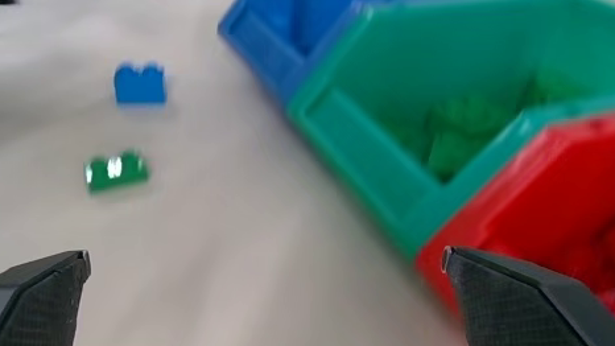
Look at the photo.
Query: Determine the physical width of the blue block. Roughly is fine. Tell me briefly.
Result: About 33 millimeters across.
Query: Can you tell how far the blue block is from the camera? Roughly is fine. Answer in a sentence.
Result: It's about 336 millimeters away.
